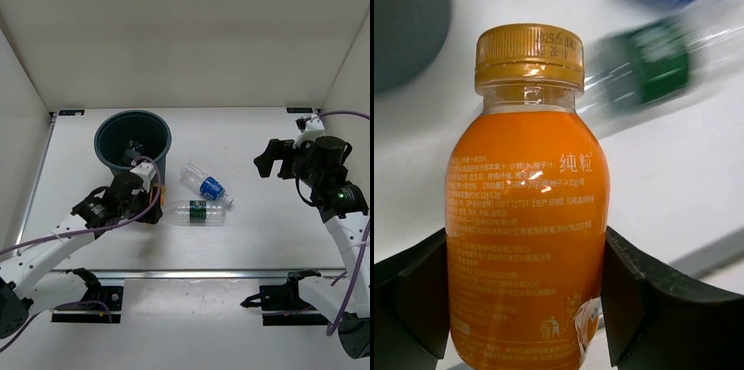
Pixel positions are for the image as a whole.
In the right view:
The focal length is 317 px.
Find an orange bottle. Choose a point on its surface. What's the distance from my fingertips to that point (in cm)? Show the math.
Where the fingertips would meet: at (529, 230), depth ~ 14.9 cm
Orange bottle: at (527, 215), depth ~ 9.6 cm
Forward = object depth - fingertip depth = 9.6 - 14.9 = -5.3 cm
Right of the fingertips ~ 0.1 cm
Down from the fingertips ~ -1.0 cm
Straight-line distance = sqrt(forward**2 + right**2 + down**2) = sqrt((-5.3)**2 + 0.1**2 + (-1.0)**2) = 5.4 cm
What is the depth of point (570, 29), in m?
0.273
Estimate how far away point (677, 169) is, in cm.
31.5
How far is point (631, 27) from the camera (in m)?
0.285
